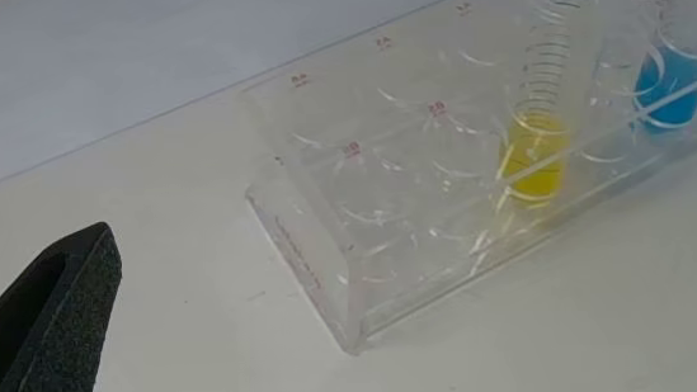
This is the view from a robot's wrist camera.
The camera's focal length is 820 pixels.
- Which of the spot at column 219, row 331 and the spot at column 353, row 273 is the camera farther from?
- the spot at column 219, row 331
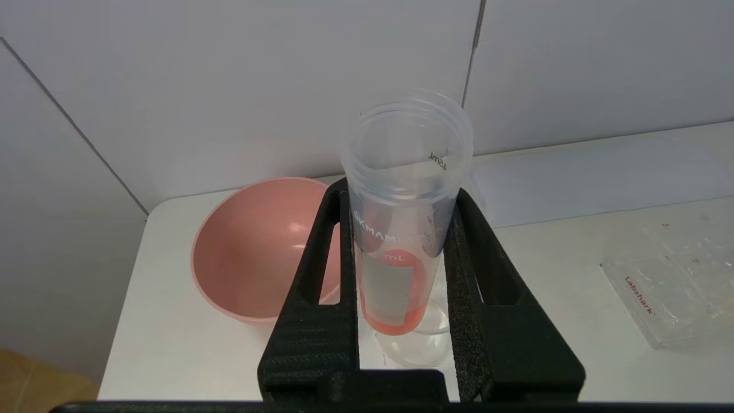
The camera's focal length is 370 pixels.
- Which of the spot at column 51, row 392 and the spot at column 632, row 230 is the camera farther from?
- the spot at column 51, row 392
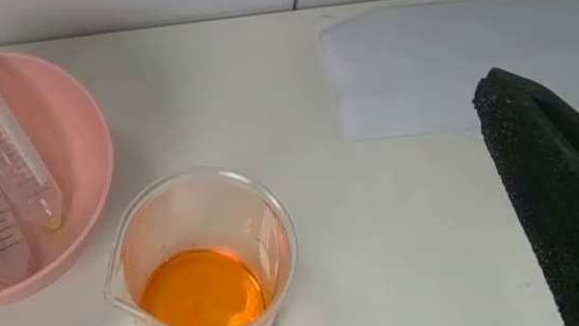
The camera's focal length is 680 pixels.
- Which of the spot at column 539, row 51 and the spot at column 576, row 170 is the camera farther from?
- the spot at column 539, row 51
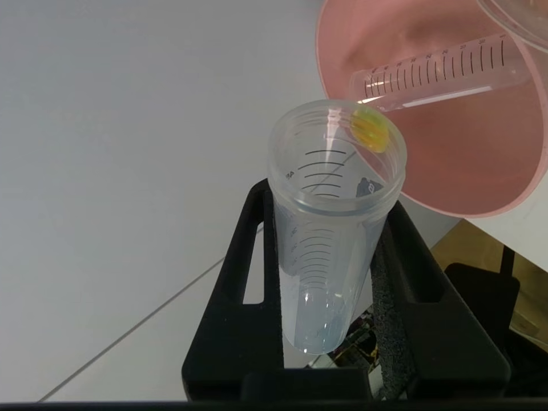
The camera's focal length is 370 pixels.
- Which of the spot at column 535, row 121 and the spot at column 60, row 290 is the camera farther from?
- the spot at column 60, row 290
